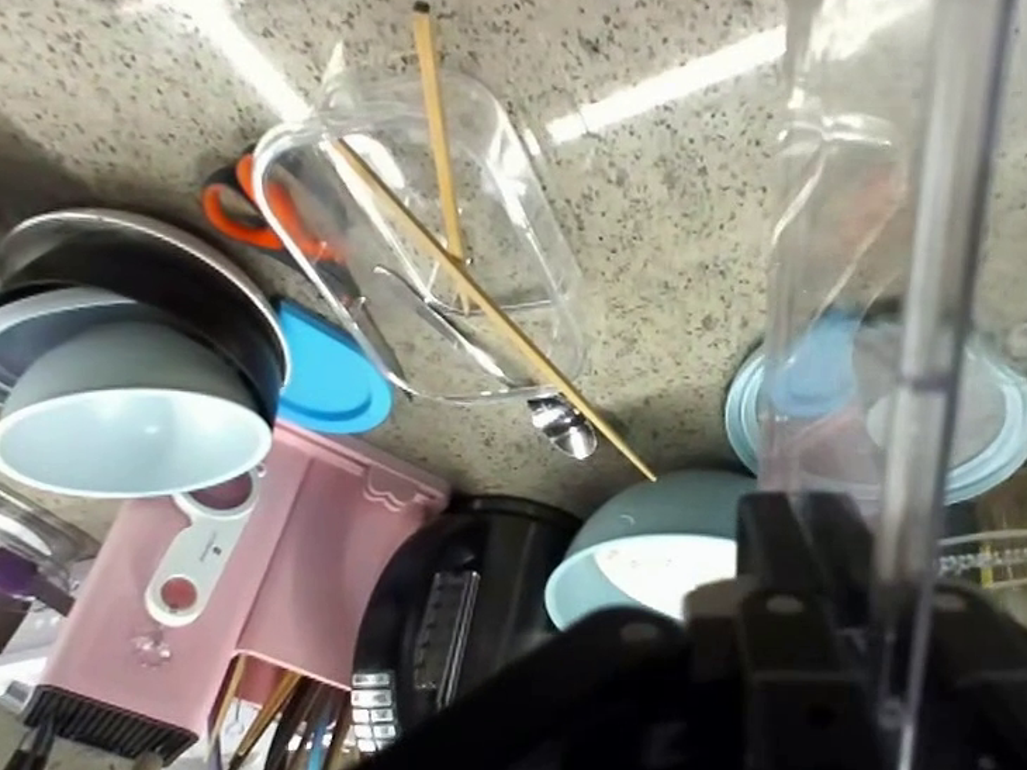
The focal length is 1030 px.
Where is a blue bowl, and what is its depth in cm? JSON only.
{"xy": [684, 506], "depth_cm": 65.7}
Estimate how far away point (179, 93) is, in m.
0.532
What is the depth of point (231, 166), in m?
0.566
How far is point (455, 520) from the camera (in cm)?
77.3
